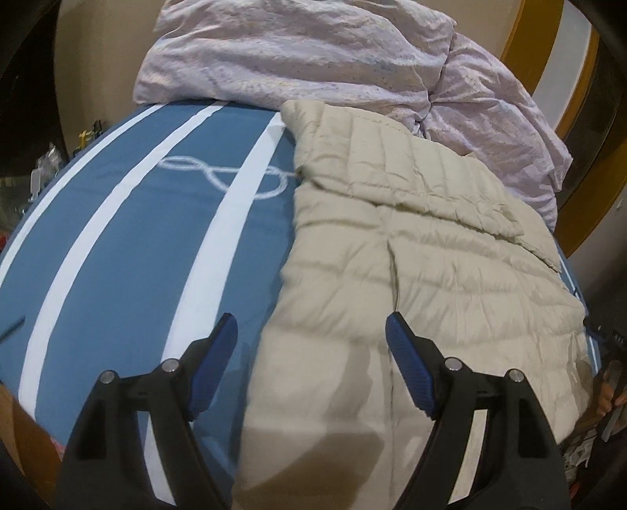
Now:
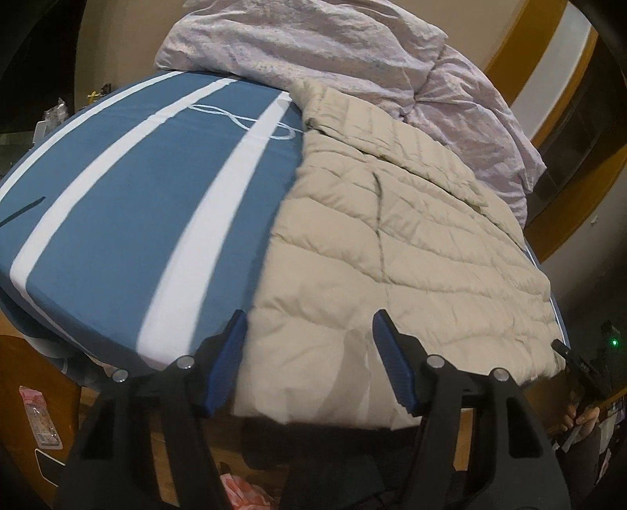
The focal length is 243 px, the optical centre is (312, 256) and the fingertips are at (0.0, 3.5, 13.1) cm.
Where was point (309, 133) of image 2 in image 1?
[301, 190]
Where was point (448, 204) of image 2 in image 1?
[482, 254]
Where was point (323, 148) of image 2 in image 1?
[318, 216]
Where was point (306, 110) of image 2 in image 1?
[297, 150]
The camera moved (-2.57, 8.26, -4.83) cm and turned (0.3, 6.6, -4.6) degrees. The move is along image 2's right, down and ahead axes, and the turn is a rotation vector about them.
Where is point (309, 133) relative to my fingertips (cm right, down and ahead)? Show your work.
In image 1: (301, 190)
Lens distortion: too large to triangulate
Depth by eye ≈ 25.5 cm
Right of the camera ≈ -0.3 cm
Down from the camera ≈ -14.1 cm
From the fingertips = (right, down, depth) − fingertips = (-0.3, -14.1, 25.5) − (0.0, 3.5, 13.1) = (-0.3, -17.6, 12.4) cm
Between the fingers? no
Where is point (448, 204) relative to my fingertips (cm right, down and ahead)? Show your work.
In image 1: (482, 254)
Lens distortion: too large to triangulate
Depth by eye ≈ 28.5 cm
Right of the camera ≈ 18.5 cm
Down from the camera ≈ -7.0 cm
From the fingertips = (right, down, depth) − fingertips = (18.5, -7.0, 28.5) − (0.0, 3.5, 13.1) = (18.5, -10.5, 15.4) cm
Between the fingers? no
